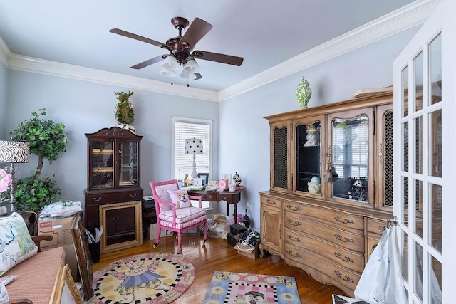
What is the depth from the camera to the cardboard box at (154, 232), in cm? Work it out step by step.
Edges: (148, 230), (166, 230)
Real size across the line of sight ≈ 29.8 cm
Size in pixels = 166 − 148 = 18 px
Focal length ≈ 220 px
Depth = focal length × real size / size in pixels = 220 × 29.8 / 18 = 364.2 cm
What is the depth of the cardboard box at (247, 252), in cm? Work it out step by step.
Edges: (233, 248), (258, 248)
Real size across the line of sight ≈ 33.2 cm
Size in pixels = 258 − 233 = 25 px
Depth = focal length × real size / size in pixels = 220 × 33.2 / 25 = 292.2 cm
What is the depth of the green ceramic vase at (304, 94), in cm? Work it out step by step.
Edges: (305, 79), (300, 108)
Real size across the line of sight ≈ 35.7 cm
Size in pixels = √((305 − 300)² + (108 − 79)²) = 29 px
Depth = focal length × real size / size in pixels = 220 × 35.7 / 29 = 270.8 cm
